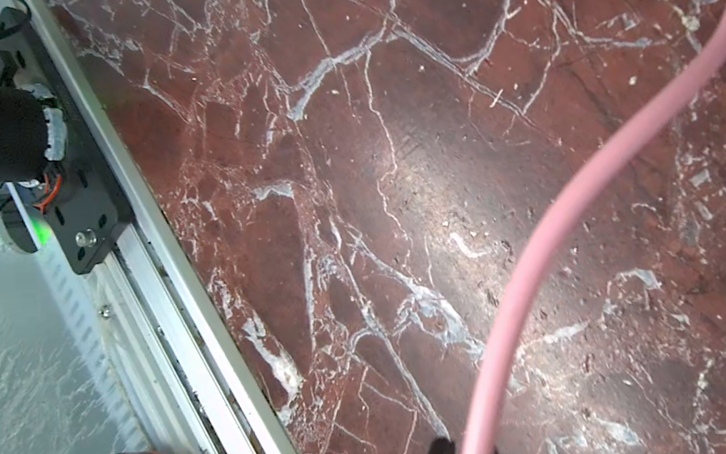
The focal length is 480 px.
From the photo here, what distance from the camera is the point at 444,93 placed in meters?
0.224

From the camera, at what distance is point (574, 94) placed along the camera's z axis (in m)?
0.188

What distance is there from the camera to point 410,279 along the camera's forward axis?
248 mm

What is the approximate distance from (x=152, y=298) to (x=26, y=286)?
0.152 metres

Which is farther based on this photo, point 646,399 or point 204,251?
point 204,251

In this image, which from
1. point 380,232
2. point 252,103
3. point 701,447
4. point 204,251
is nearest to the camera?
point 701,447

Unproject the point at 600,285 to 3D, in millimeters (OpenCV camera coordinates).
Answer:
(101, 23, 192)

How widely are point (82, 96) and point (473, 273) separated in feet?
1.063

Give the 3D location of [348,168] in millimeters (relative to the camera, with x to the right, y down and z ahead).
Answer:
(-6, -30, 262)

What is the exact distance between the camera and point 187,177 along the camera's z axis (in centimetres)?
33.8

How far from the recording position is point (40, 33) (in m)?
0.414

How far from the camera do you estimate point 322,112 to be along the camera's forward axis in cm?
26.8

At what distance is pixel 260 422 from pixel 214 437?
0.044m

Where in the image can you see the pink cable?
(602,153)

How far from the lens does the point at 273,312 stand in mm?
307

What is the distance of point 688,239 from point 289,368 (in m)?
0.227

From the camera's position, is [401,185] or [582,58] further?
[401,185]

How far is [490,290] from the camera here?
8.74 inches
